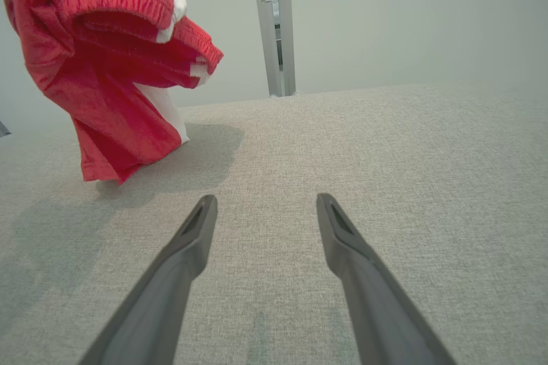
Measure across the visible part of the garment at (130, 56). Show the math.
Actual size ~ 13.9 cm
Edges: (49, 98), (194, 24)
Size in pixels = sqrt((194 - 49)**2 + (98 - 24)**2) = 163 px
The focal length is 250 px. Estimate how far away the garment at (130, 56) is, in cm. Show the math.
Distance from the camera = focal length * actual size / size in pixels = 250 * 13.9 / 163 = 21.3 cm
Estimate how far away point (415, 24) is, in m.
0.572
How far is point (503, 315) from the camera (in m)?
0.142
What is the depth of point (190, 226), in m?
0.088
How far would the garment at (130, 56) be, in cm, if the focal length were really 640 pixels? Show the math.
Distance from the camera = focal length * actual size / size in pixels = 640 * 13.9 / 163 = 54.6 cm
